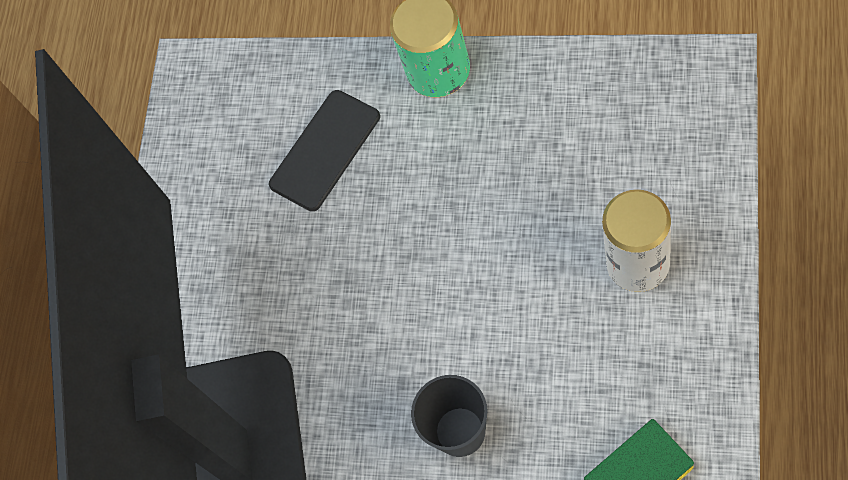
The cup at (450, 415) appears at a camera distance of 1.38 m.
In this photo, of the phone at (324, 150) and the can at (637, 240), the one closer to the camera is the can.
The distance from the phone at (324, 150) to the cup at (450, 415) is 0.34 m.
Relative to the camera, pixel (750, 217) sits at a depth of 1.41 m.
The camera depth at pixel (418, 173) is 1.49 m.
The image puts pixel (795, 78) at a depth of 2.27 m.
The image puts pixel (52, 121) at a depth of 1.09 m.
